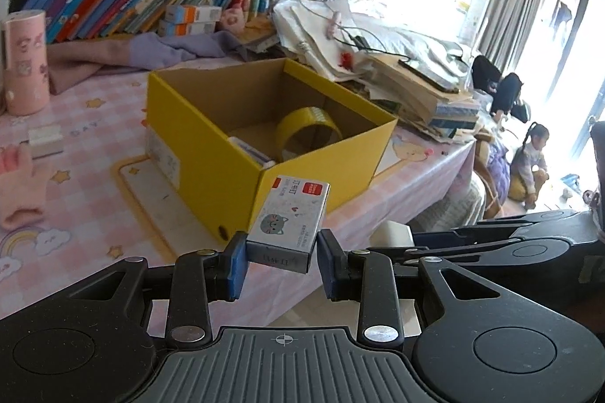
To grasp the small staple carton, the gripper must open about twenty-nine millimetres.
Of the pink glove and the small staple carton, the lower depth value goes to the small staple carton.
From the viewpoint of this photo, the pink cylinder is three hundred seventy-eight millimetres away.
